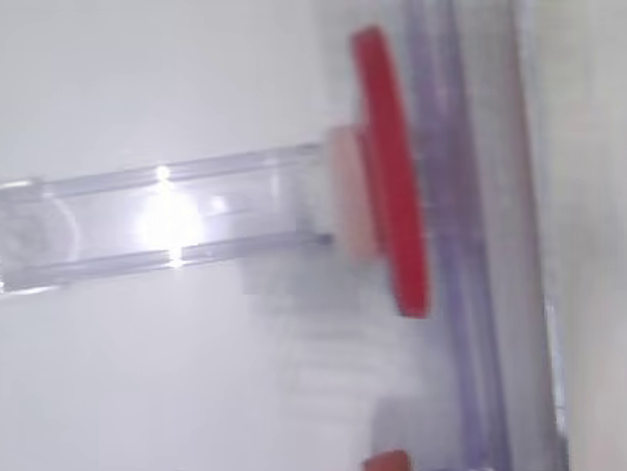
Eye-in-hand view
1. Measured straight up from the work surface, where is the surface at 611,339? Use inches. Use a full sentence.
Relative to the work surface, the height of the surface at 611,339 is 0 inches.
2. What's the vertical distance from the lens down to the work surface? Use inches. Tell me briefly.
The camera is 10 inches above the work surface.
